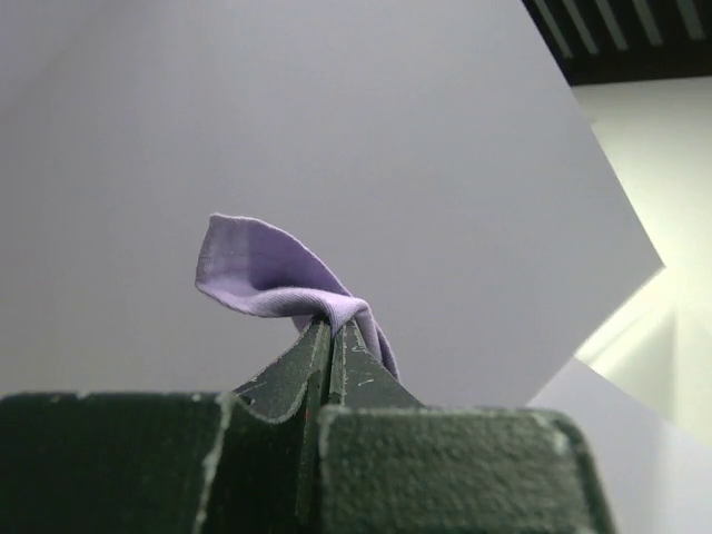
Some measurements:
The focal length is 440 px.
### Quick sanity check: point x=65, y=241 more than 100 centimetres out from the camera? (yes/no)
No

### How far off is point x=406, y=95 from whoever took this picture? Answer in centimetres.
58.5 centimetres

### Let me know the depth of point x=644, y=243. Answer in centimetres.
63.9 centimetres

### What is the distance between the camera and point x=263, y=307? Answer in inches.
6.0 inches

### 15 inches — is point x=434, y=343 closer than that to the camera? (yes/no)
No

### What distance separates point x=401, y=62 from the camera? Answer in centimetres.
58.0 centimetres

